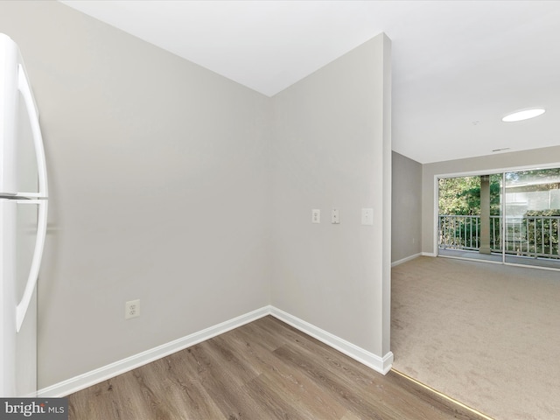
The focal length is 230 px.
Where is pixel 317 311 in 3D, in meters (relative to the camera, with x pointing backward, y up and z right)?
(-2.02, -0.88, 0.33)

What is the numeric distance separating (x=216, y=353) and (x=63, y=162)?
163 cm

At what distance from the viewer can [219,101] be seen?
2039 mm

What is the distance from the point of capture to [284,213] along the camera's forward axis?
231 cm

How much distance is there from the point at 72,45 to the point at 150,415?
2161 millimetres

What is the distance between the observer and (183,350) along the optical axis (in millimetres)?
1788

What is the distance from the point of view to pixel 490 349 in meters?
1.83

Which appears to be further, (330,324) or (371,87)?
(330,324)

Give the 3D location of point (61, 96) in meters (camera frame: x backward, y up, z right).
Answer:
(-1.35, 0.66, -1.28)

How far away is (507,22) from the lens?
1.51 m

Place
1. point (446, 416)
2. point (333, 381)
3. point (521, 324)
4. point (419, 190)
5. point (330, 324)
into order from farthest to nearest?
point (419, 190)
point (521, 324)
point (330, 324)
point (333, 381)
point (446, 416)

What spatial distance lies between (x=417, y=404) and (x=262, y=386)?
0.90m

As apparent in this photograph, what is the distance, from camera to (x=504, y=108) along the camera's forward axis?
2.76m

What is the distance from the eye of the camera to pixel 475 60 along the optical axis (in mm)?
1908

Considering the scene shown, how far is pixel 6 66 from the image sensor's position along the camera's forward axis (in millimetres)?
649

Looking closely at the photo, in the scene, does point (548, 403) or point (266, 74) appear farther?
point (266, 74)

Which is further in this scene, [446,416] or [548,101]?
[548,101]

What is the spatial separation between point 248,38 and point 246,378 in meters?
2.34

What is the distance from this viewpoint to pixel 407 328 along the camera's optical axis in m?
2.13

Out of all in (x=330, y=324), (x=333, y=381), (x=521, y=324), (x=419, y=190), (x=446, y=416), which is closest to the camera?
(x=446, y=416)

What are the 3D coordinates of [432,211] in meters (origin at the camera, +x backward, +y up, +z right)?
(-5.49, -0.03, 3.63)

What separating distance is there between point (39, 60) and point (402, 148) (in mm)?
4914

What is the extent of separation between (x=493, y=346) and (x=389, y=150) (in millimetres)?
1831
